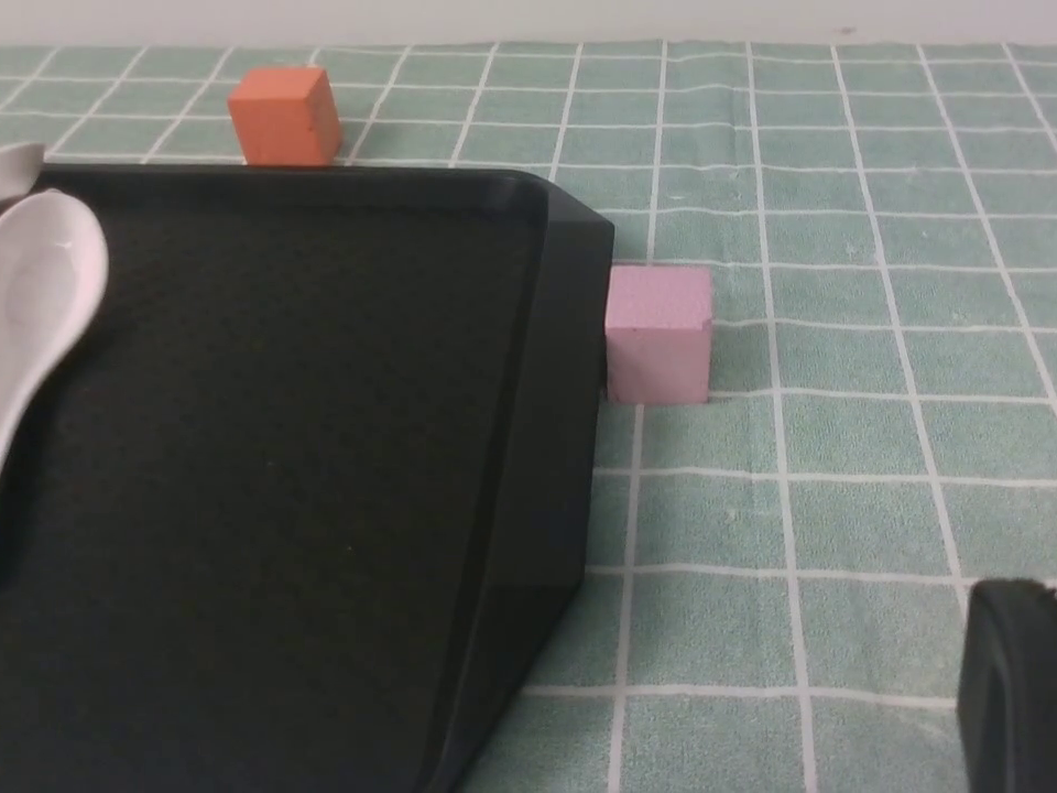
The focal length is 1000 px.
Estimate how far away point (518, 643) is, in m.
0.238
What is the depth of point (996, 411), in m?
0.330
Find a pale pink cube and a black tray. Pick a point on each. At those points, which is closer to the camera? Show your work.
Pale pink cube: at (660, 295), depth ~ 32.0 cm
Black tray: at (278, 574), depth ~ 27.7 cm
Comparison: 27.7 < 32.0
Closer to the camera: black tray
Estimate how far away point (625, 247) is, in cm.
40.5
